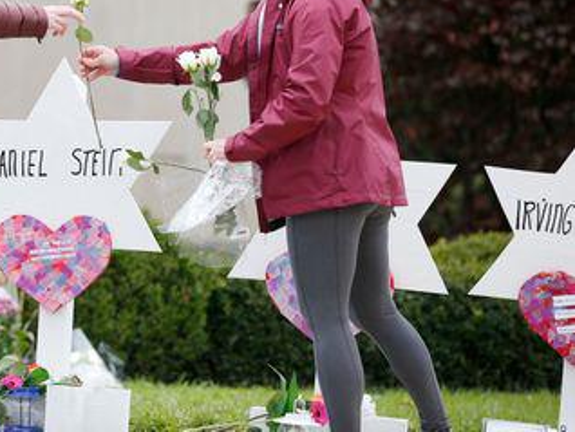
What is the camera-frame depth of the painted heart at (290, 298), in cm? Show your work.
Opposite edges: (280, 253), (356, 335)
Physical size across the view ≈ 33.4 cm
Size in pixels = sqrt((356 - 280)^2 + (335 - 253)^2) = 112 px
Focal length ≈ 3190 px
Distance = focal length * physical size / size in pixels = 3190 * 33.4 / 112 = 951.3 cm
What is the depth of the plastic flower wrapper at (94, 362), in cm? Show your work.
Opposite edges: (73, 329), (117, 387)
Physical size across the view ≈ 27.6 cm
Size in pixels = sqrt((117 - 73)^2 + (387 - 329)^2) = 73 px
Distance = focal length * physical size / size in pixels = 3190 * 27.6 / 73 = 1206.1 cm
